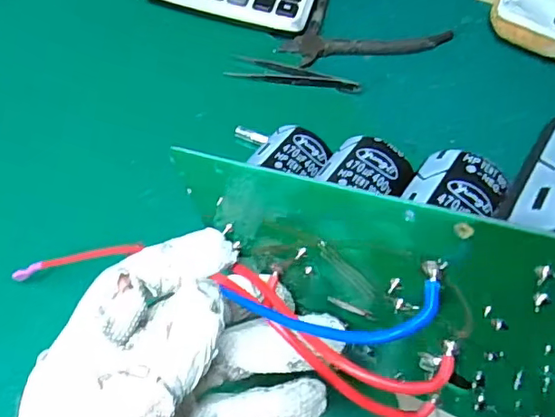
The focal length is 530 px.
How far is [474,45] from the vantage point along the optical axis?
0.481 m

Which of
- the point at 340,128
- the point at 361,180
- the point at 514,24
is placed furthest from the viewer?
the point at 514,24

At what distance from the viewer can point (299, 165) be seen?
0.710 feet

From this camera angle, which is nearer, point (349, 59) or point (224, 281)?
point (224, 281)

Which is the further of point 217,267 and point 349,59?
point 349,59

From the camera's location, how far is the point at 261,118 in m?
0.430

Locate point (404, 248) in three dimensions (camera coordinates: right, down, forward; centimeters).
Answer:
(4.7, 1.5, 19.9)

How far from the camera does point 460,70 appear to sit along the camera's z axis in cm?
46.8

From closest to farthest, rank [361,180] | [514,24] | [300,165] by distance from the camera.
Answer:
[361,180] < [300,165] < [514,24]

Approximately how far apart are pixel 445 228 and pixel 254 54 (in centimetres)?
30.9

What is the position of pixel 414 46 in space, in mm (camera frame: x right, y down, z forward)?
(120, -142, 472)

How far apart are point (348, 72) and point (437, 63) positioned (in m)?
0.083

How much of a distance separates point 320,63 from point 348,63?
0.080 ft

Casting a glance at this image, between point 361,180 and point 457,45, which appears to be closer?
point 361,180

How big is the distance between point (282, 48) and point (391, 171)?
0.289 metres

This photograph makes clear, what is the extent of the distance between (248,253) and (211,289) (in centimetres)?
5.1

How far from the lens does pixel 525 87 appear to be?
0.466 metres

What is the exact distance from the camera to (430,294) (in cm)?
14.9

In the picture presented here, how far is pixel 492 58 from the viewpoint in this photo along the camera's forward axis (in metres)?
0.476

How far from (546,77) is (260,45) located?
0.818 ft

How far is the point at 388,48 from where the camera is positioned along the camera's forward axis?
46.6 centimetres

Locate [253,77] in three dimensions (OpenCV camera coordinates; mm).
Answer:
(-21, -109, 442)

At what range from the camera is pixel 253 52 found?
45.5cm
